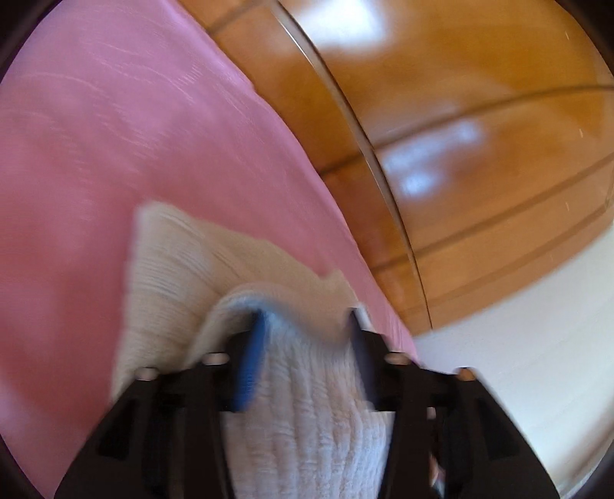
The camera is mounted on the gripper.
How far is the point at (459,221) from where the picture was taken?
Seen from the camera, the point at (459,221) lies at a depth of 59.8cm.
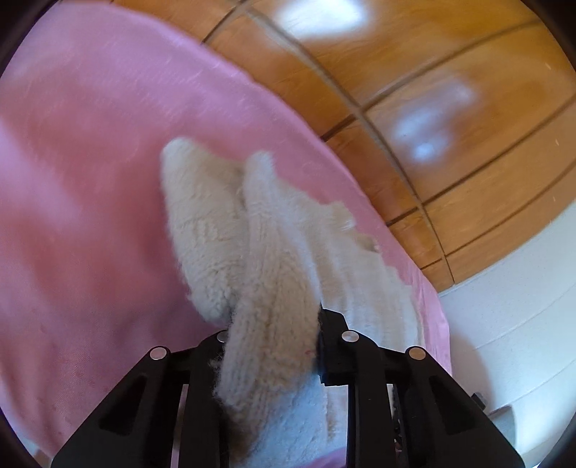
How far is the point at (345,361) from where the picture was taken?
Seen from the camera, the point at (345,361) lies at a depth of 7.4cm.
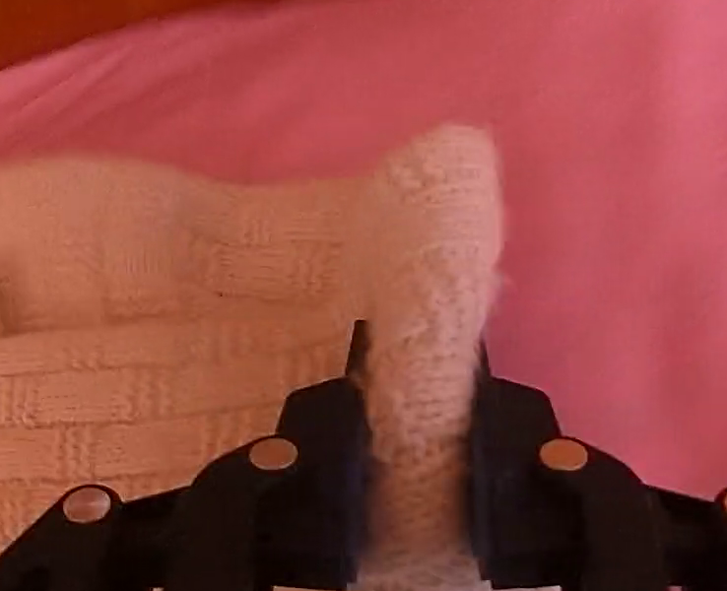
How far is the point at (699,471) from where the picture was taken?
Seen from the camera, the point at (699,471) lies at a depth of 14.2cm.
